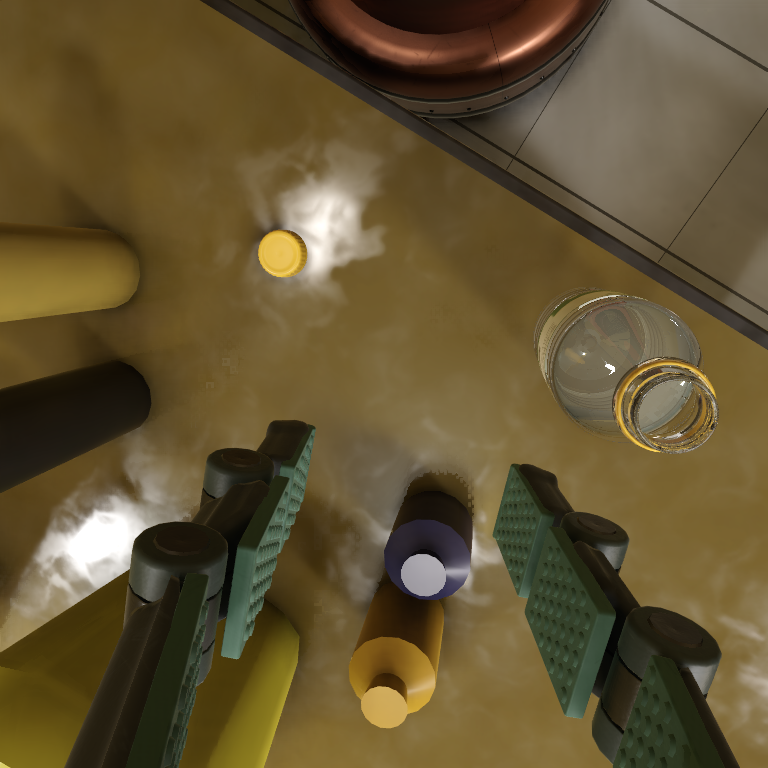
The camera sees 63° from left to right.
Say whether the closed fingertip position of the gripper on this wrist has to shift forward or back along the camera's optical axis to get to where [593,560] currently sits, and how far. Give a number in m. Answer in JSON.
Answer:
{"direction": "back", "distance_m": 0.035}

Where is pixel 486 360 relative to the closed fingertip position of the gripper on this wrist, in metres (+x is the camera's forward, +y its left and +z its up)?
(0.249, -0.062, 0.050)

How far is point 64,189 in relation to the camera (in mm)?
443

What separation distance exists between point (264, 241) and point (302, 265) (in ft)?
0.096

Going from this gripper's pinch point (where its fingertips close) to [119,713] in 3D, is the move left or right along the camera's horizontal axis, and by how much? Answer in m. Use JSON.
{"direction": "left", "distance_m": 0.039}

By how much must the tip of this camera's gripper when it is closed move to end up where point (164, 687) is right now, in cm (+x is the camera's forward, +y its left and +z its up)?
(-9.0, 3.3, -0.3)

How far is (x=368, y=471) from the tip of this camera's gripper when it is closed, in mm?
280

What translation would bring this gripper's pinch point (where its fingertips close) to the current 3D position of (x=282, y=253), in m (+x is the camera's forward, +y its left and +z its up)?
(0.246, 0.074, 0.121)

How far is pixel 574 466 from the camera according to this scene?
42.0 centimetres

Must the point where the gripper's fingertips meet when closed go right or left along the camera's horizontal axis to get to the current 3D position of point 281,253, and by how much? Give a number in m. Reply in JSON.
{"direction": "left", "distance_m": 0.074}

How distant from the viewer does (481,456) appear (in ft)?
1.408

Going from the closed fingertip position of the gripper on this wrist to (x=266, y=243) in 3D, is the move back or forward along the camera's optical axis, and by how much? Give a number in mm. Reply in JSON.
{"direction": "forward", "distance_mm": 246}

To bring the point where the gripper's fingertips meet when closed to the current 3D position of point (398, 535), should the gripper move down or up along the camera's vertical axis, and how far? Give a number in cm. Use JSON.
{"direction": "down", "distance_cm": 6.2}

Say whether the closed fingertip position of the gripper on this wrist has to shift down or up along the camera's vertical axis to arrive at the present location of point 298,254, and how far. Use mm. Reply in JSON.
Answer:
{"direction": "up", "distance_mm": 120}

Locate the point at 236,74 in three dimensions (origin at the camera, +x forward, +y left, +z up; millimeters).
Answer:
(407, 97, 202)

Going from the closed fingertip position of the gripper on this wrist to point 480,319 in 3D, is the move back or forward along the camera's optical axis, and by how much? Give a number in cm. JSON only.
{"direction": "forward", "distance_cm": 24.4}

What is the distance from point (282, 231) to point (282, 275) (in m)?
0.029

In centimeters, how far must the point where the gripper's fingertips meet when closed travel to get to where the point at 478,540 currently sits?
29.1

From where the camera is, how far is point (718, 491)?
40.7 centimetres

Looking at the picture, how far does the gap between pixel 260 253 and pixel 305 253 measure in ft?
0.098
